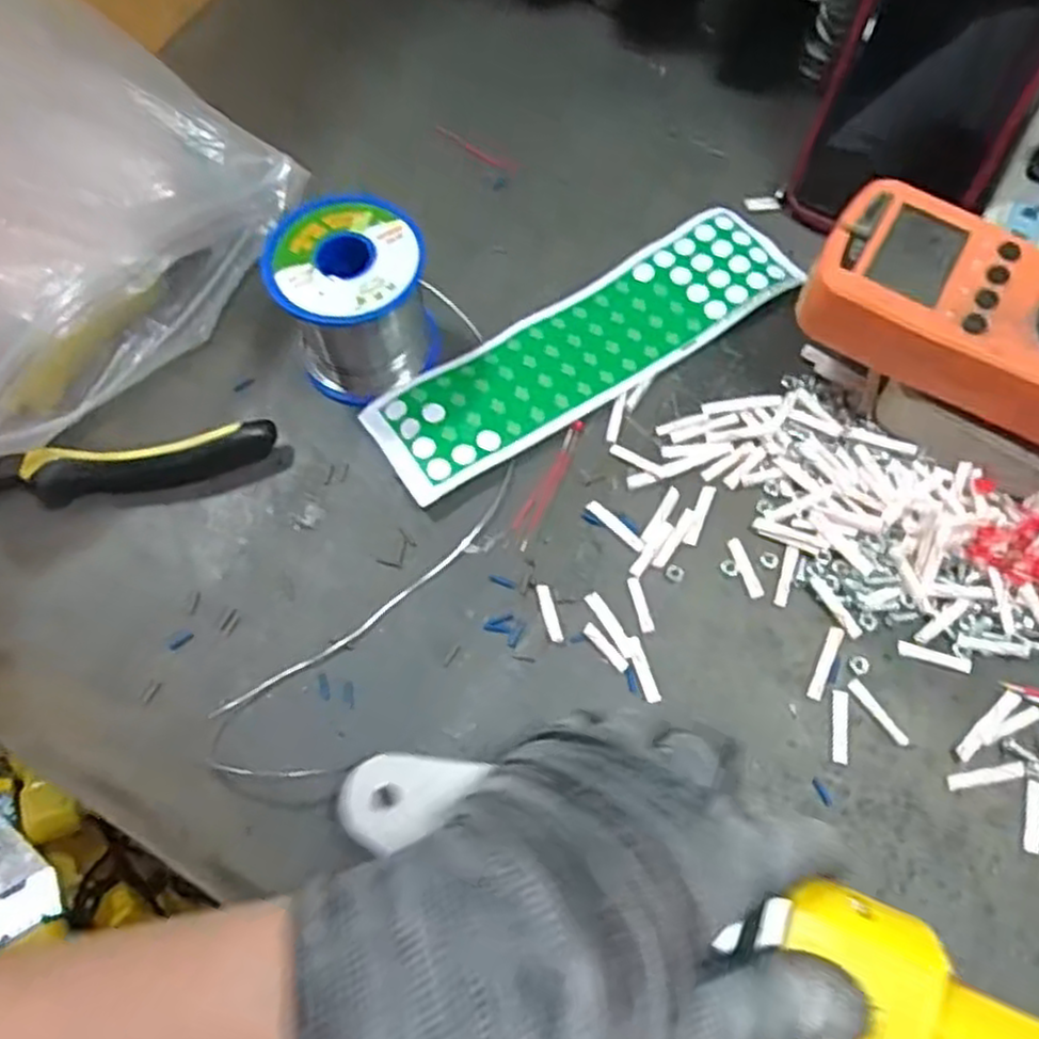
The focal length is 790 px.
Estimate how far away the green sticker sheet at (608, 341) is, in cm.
37.7
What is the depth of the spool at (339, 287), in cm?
35.4
